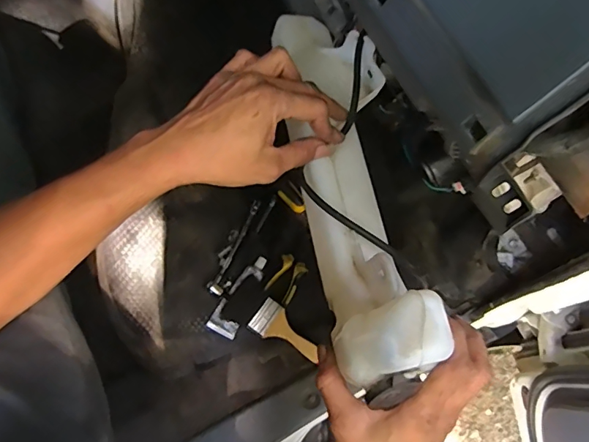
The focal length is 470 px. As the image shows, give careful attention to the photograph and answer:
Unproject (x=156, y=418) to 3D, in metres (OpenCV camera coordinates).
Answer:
(-0.166, 0.240, 0.578)

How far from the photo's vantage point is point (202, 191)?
75.8cm

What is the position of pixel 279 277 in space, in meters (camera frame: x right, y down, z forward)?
(-0.024, 0.091, 0.754)

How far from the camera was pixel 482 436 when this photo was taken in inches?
50.14

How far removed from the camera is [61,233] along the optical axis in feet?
1.18

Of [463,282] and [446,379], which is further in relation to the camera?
[463,282]

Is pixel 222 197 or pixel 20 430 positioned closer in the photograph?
pixel 20 430

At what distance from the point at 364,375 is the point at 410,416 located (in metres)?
0.06

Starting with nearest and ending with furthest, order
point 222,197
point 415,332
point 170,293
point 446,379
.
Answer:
point 415,332 < point 446,379 < point 170,293 < point 222,197

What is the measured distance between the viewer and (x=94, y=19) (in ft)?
2.46

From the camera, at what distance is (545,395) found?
0.68 m

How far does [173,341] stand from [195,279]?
0.10 meters

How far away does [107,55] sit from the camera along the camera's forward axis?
2.294ft

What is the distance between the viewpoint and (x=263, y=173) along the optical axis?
1.269 ft

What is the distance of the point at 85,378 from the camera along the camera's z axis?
42.7cm

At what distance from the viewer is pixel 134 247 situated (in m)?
0.66

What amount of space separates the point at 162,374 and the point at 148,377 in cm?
2.5

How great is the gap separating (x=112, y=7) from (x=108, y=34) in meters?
0.05

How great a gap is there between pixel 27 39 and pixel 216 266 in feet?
1.27

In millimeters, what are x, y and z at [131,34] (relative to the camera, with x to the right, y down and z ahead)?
(-256, -295, 762)

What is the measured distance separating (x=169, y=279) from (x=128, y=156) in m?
0.36

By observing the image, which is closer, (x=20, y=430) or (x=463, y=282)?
(x=20, y=430)

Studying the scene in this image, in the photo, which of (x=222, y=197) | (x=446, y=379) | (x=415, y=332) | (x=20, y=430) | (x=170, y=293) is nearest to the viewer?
(x=415, y=332)
